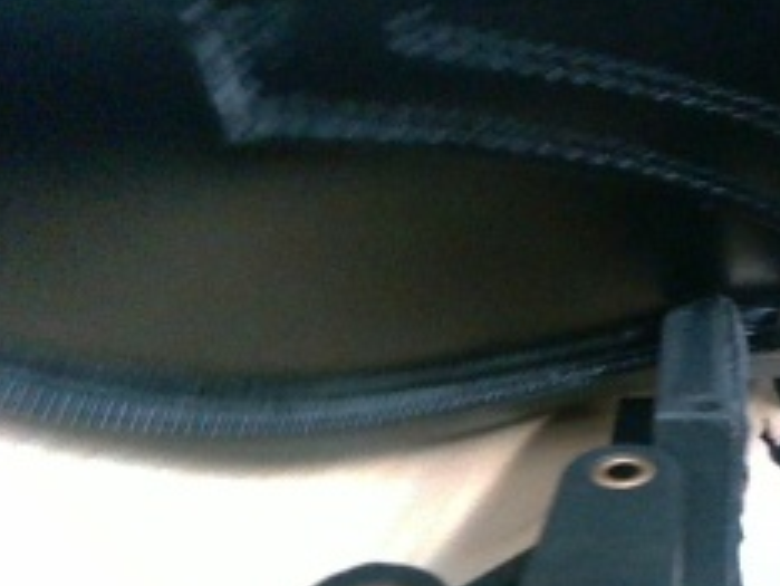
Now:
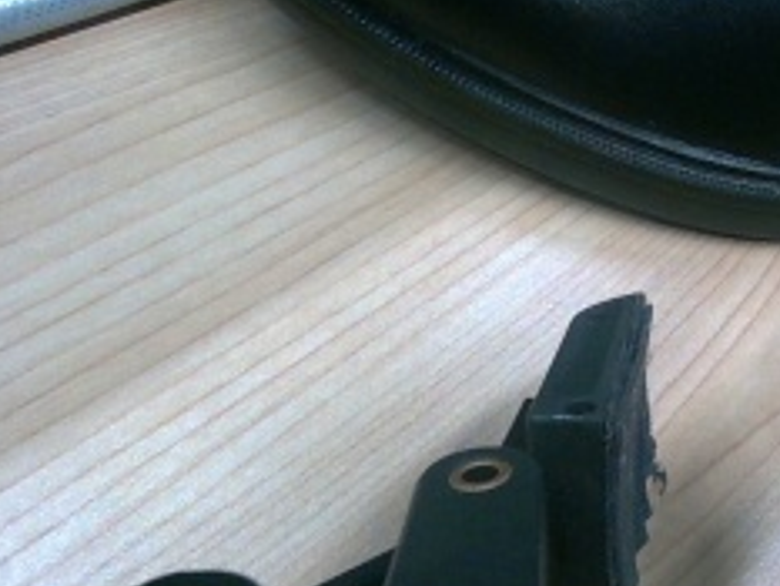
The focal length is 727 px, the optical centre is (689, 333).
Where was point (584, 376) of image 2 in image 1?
on the gripper
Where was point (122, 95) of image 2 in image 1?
out of view
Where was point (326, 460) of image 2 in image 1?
out of view
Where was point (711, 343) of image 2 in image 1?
out of view
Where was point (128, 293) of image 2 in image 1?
out of view
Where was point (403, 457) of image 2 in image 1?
out of view
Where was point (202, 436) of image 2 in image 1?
out of view
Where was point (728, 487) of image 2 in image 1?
out of view
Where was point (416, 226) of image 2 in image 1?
out of view
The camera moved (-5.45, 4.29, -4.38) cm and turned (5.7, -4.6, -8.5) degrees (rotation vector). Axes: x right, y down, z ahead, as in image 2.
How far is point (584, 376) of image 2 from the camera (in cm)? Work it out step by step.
In image 1: it moves with the camera, so can't triangulate
Estimated depth ~ 8.0 cm
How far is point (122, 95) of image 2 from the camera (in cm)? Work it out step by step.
In image 1: out of view, so can't triangulate
Estimated depth ~ 14.5 cm
